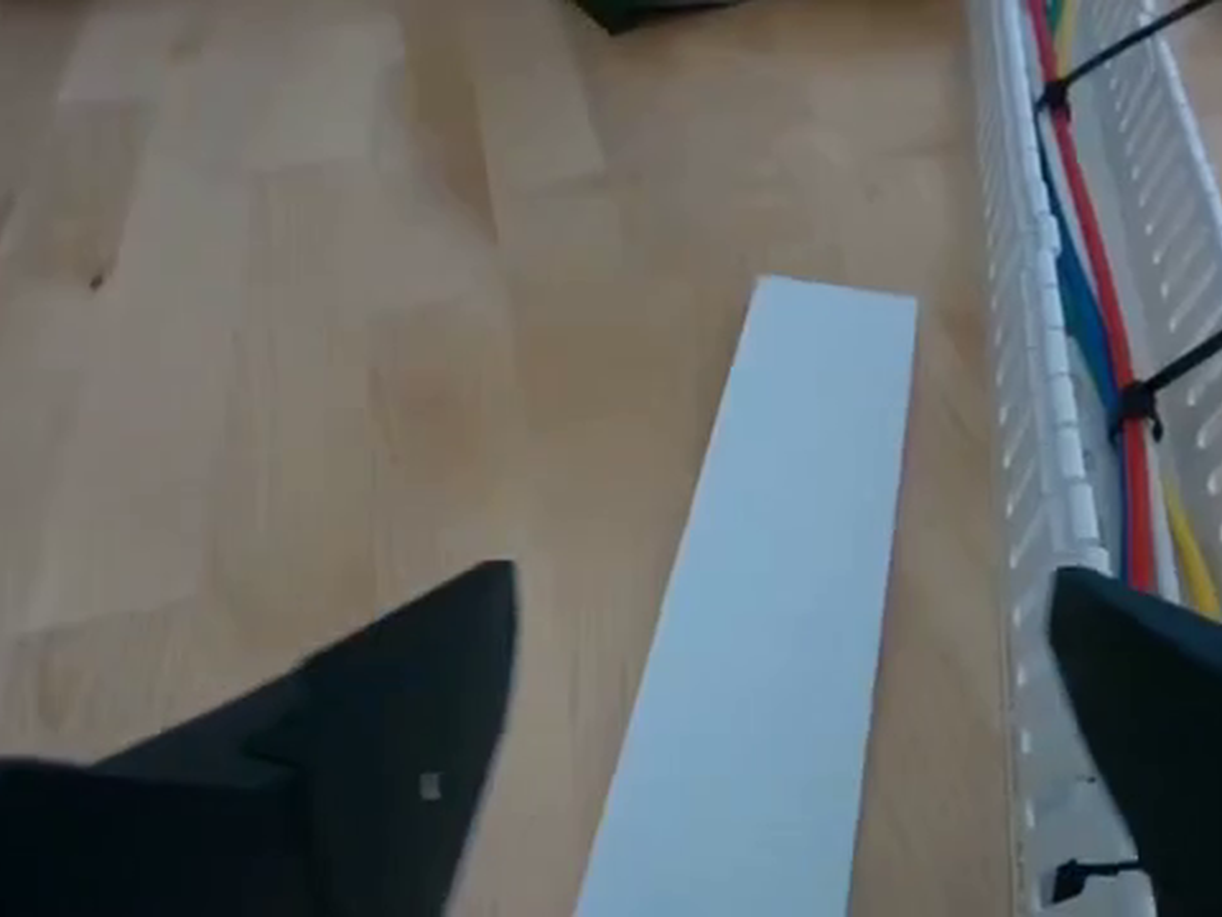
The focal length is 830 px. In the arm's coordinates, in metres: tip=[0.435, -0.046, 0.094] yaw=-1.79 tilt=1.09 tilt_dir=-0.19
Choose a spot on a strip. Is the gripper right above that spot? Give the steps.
Strip: at (731, 806)
Going straight down, the gripper lands at: (763, 823)
Gap right in the picture: about -0.007 m
Gap up in the picture: about 0.004 m
Picture right, in the arm's axes = (cos(yaw), sin(yaw)) = (cos(-1.79), sin(-1.79)) = (-0.217, -0.976)
Picture up, in the arm's axes = (-sin(yaw), cos(yaw)) = (0.976, -0.217)
Move = gap right * picture right + gap up * picture up = -0.007 * (-0.217, -0.976) + 0.004 * (0.976, -0.217) = (0.005, 0.006) m
New position = tip + move = (0.435, -0.046) + (0.005, 0.006) = (0.440, -0.040) m
Length of the move = sqrt(0.005^2 + 0.006^2) = 0.008 m
Lined up (within 0.02 m)? 0.008 < 0.02, so yes
